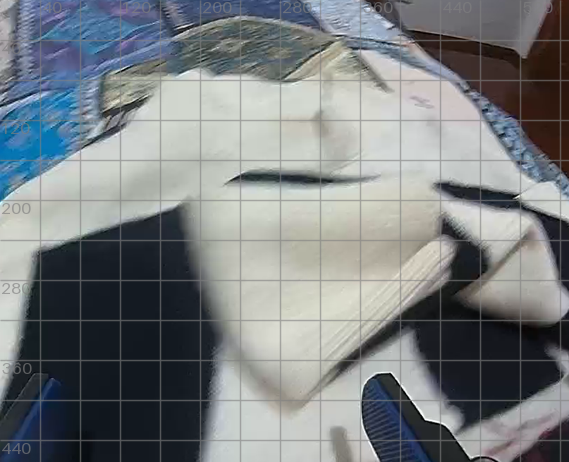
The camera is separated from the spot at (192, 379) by 161 millimetres.
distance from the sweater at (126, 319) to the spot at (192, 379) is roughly 44 millimetres
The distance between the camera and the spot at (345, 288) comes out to 185 millimetres.
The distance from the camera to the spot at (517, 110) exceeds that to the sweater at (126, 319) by 1548 millimetres.
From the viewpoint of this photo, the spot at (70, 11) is 473 millimetres away.
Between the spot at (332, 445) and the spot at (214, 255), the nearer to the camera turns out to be the spot at (332, 445).
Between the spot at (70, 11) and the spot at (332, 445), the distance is 576 millimetres.
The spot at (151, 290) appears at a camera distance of 192 millimetres.
